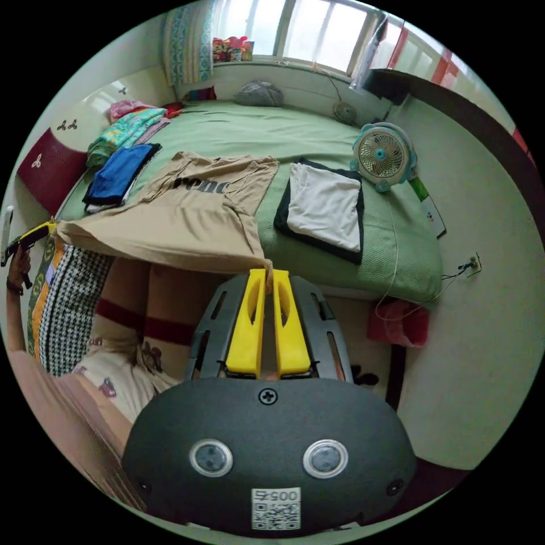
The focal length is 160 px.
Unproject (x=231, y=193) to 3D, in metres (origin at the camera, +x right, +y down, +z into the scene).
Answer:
(-0.140, -0.267, 0.464)

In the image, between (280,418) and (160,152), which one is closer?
(280,418)

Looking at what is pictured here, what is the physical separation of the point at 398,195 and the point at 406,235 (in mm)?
264

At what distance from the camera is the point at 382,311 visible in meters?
0.726

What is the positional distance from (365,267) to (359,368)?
27.60 inches

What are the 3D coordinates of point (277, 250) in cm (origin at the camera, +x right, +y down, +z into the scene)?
(1.0, -7.0, 42.8)

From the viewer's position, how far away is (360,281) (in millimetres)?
458

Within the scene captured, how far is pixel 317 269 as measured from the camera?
17.61 inches

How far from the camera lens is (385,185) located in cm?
52.7

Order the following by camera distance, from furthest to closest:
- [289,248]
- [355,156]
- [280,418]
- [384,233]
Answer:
[355,156], [384,233], [289,248], [280,418]

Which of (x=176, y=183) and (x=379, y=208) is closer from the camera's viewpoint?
(x=176, y=183)

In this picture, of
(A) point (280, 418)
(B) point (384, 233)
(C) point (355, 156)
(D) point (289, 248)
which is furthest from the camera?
(C) point (355, 156)

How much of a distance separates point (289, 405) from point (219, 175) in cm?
63.4

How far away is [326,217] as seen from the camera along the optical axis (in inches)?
17.13

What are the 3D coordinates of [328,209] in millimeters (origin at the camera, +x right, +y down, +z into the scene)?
(169, -203, 447)

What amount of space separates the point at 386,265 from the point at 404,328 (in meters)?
0.369

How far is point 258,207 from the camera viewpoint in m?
0.447

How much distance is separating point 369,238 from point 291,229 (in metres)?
0.280

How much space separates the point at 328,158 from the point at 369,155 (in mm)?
192

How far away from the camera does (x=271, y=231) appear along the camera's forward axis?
427 millimetres

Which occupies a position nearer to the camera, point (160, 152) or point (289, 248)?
point (289, 248)

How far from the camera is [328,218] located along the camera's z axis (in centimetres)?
43.7

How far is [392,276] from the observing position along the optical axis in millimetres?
453
